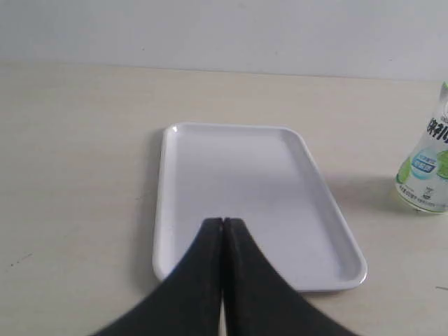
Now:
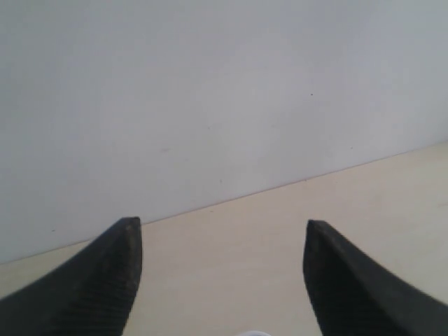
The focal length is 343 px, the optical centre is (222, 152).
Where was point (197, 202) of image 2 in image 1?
[252, 68]
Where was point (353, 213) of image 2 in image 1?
[379, 101]
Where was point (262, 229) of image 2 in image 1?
[301, 93]
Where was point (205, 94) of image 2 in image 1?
out of view
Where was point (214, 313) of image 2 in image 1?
[256, 119]
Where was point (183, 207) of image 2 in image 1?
[241, 69]
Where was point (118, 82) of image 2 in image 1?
out of view
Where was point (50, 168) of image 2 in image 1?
out of view
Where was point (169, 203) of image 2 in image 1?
[232, 60]
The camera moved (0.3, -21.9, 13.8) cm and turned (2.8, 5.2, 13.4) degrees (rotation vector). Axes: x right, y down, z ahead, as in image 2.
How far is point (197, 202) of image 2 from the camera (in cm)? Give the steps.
Same point in image 1: (252, 68)
Lens distortion: small
Corrected for the turn = (252, 68) rotated by (-2.8, -5.2, -13.4) degrees = (203, 85)
Shift in y = 85 - 202 = -117 px
Pixels from centre = 85 - 152 = -67 px
Depth = (focal length · move down - pixels from centre · move ahead) / shift = (343 · (-21.9) - (-67) · 13.8) / (-117) = (-7511.7 - (-924.6)) / (-117) = -6587.1 / (-117) = 56.3 cm
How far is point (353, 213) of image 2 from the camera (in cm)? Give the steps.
Same point in image 1: (379, 101)
Lens distortion: small
Corrected for the turn = (379, 101) rotated by (-2.8, -5.2, -13.4) degrees = (329, 89)
Shift in y = 89 - 213 = -124 px
Pixels from centre = 89 - 152 = -63 px
Depth = (focal length · move down - pixels from centre · move ahead) / shift = (343 · (-21.9) - (-63) · 13.8) / (-124) = (-7511.7 - (-869.4)) / (-124) = -6642.3 / (-124) = 53.6 cm
